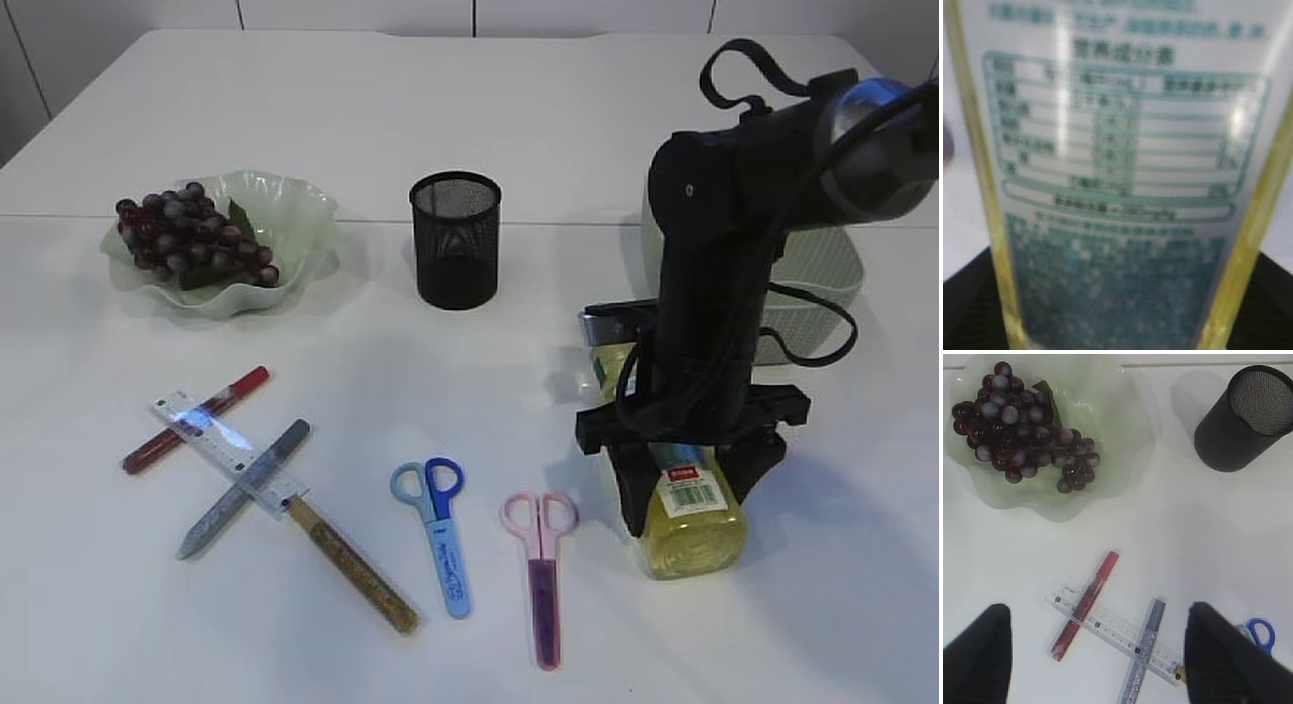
Relative to the TCP, is the ruler at (1112, 630) off to the right? (Y/N) Y.
i need the depth for the ruler at (1112, 630)
[mm] From the viewpoint of this photo, the ruler at (1112, 630) is 467 mm away.
